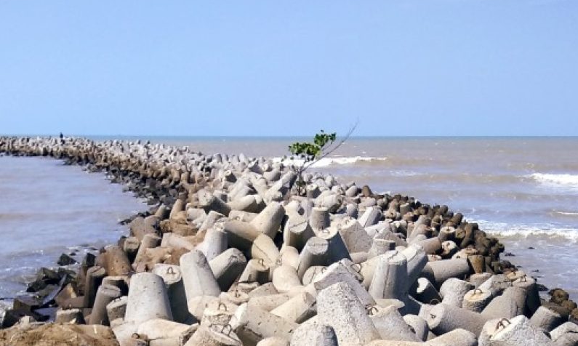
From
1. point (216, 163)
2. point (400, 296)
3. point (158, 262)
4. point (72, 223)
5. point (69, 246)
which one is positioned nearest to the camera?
point (400, 296)

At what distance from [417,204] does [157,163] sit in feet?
39.5

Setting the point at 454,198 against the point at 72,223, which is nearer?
the point at 72,223

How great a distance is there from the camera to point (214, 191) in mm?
13033

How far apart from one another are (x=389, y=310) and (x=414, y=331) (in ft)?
1.19

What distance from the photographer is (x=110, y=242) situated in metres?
13.3

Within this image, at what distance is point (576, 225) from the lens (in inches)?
664

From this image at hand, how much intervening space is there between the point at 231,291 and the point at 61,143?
149 feet

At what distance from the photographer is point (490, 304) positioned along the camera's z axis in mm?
6739

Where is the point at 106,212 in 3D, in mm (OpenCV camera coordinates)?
(-4472, 971, 17702)

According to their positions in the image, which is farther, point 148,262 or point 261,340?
point 148,262

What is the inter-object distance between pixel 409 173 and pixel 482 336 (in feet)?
103

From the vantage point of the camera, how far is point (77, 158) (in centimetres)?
4080

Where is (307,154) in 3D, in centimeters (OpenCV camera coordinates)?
(42, -43, 1700)

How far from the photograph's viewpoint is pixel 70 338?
4711mm

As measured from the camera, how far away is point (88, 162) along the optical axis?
38214mm

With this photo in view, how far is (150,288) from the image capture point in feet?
18.9

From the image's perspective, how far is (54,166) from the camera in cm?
3780

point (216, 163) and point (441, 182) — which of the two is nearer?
point (216, 163)

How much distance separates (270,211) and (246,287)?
6.92 feet

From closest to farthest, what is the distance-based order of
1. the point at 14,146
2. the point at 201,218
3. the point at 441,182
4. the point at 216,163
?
the point at 201,218 < the point at 216,163 < the point at 441,182 < the point at 14,146

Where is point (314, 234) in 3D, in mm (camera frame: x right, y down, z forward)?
(272, 661, 7839)

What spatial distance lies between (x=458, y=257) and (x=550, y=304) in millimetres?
1706
